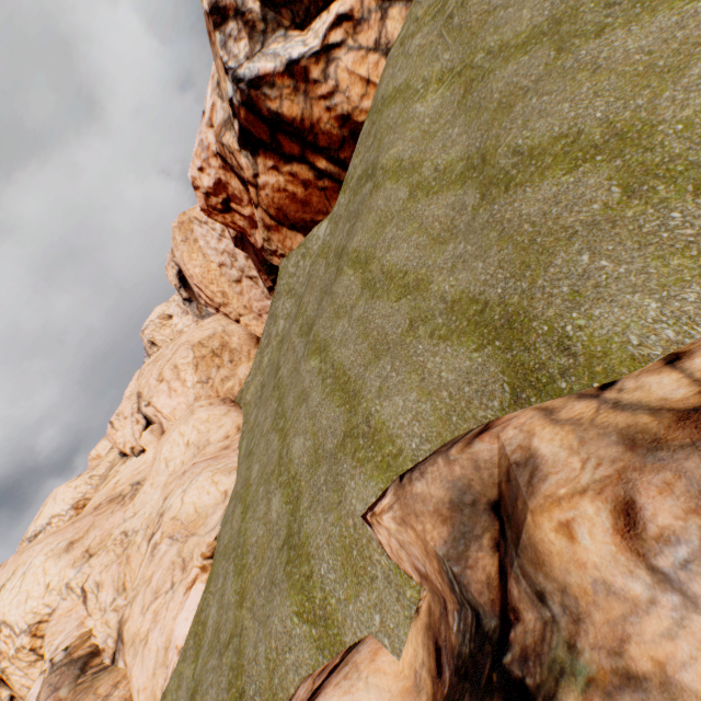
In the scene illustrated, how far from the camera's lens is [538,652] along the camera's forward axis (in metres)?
2.85

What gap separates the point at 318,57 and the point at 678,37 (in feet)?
57.3

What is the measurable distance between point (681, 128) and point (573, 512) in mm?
5203

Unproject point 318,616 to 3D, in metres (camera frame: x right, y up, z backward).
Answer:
(-0.60, -4.92, -6.49)

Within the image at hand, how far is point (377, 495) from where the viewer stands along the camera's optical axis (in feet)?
21.4

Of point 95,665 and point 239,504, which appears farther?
point 95,665

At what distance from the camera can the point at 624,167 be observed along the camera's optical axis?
4.91 metres

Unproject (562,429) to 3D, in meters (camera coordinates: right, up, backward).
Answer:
(2.15, -0.81, -3.56)

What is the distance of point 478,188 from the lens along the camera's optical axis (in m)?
7.71

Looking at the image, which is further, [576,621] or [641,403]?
[641,403]

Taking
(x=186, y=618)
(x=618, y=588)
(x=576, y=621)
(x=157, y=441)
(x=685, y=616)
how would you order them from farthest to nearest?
(x=157, y=441)
(x=186, y=618)
(x=576, y=621)
(x=618, y=588)
(x=685, y=616)

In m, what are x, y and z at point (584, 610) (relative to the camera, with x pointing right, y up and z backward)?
(1.77, -1.97, -2.65)

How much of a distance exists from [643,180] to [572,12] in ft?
18.0

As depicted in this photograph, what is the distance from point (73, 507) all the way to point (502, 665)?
5394 cm

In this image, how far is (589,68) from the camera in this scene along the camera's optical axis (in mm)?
6207

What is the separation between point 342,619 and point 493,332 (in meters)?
5.63

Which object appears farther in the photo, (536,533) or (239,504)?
(239,504)

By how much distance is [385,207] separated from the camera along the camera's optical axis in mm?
11133

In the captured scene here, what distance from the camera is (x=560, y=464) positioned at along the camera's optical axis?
10.6 feet

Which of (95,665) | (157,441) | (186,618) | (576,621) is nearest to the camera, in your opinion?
(576,621)

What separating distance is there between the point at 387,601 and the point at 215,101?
31.7m

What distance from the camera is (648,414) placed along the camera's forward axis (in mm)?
2875

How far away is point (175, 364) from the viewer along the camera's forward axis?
115ft
